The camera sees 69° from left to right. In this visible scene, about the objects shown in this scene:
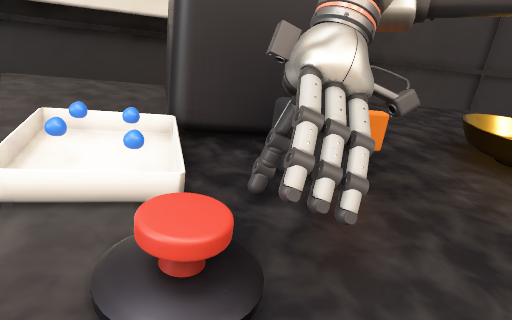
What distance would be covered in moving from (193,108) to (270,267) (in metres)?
0.317

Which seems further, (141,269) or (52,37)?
(52,37)

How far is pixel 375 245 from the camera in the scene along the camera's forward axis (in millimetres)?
349

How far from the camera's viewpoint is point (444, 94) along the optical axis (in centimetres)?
142.3

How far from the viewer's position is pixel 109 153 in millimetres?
464

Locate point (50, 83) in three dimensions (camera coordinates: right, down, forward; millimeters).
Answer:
(-430, -160, 778)

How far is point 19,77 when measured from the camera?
31.20 inches

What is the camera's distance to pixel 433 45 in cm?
133.3

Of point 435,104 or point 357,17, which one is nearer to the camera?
point 357,17

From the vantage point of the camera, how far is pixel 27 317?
0.730 ft

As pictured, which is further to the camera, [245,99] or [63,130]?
[245,99]

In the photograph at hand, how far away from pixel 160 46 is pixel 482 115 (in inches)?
34.00

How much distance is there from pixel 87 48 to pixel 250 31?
0.733 meters

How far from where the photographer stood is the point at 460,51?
1.369 metres

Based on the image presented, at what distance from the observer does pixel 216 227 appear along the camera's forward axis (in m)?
0.238

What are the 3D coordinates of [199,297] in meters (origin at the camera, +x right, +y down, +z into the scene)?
(-0.036, 0.088, 0.237)

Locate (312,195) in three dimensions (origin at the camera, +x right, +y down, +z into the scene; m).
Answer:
(0.039, 0.024, 0.256)

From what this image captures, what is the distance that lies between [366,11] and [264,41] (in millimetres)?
235

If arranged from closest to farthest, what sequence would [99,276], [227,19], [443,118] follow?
[99,276] < [227,19] < [443,118]

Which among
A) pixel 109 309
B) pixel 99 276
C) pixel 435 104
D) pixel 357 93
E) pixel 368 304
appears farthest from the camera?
pixel 435 104

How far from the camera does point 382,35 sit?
1.271m

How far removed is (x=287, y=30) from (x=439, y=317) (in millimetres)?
255

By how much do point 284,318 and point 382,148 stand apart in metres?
0.467
